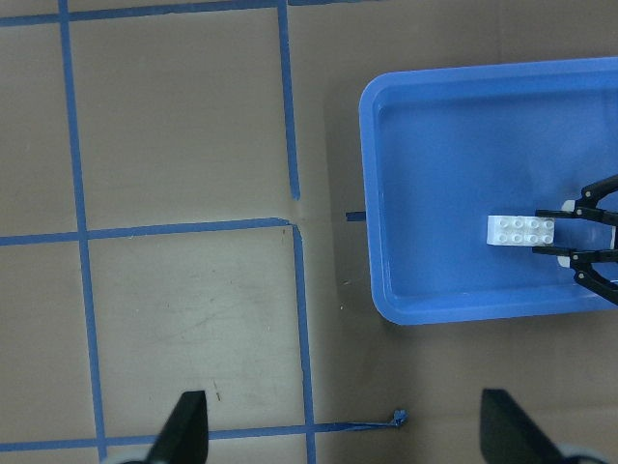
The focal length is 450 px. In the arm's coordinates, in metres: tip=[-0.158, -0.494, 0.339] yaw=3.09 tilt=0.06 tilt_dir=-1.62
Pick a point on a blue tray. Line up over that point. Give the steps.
Blue tray: pixel (466, 144)
Spot straight below the gripper: (323, 269)
Offset right in the image ~ 0.162 m
Offset up in the image ~ 0.139 m
Image right, in the arm's axes = (cos(yaw), sin(yaw)) = (cos(3.09), sin(3.09)) = (-0.999, 0.052)
Image up, in the arm's axes = (-sin(yaw), cos(yaw)) = (-0.052, -0.999)
Move = offset right * image right + offset up * image up = 0.162 * (-0.999, 0.052) + 0.139 * (-0.052, -0.999) = (-0.169, -0.130) m
Goal = tip + move = (-0.158, -0.494) + (-0.169, -0.130) = (-0.327, -0.624) m
Length of the move = sqrt((-0.169)**2 + (-0.130)**2) = 0.213 m
Lined up before moving (within 0.02 m)? 0.213 >= 0.02, so no
